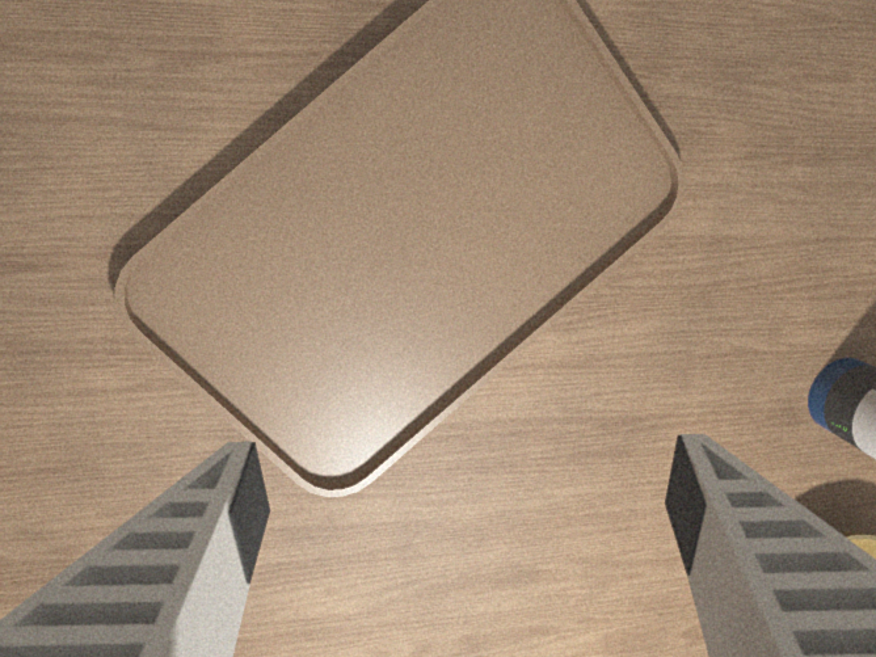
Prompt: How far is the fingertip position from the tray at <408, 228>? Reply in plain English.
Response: Something like 9.6 inches.

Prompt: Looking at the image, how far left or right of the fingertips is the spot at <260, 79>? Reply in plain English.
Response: Looks like 3.6 inches left.

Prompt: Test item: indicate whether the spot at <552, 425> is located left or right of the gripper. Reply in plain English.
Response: Easy: right.

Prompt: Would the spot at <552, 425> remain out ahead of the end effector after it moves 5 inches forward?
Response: Yes.

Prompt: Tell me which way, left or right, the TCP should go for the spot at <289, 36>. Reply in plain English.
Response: Pretty sure it's left.

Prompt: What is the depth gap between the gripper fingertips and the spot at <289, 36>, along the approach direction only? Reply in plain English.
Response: 10.0 inches ahead.

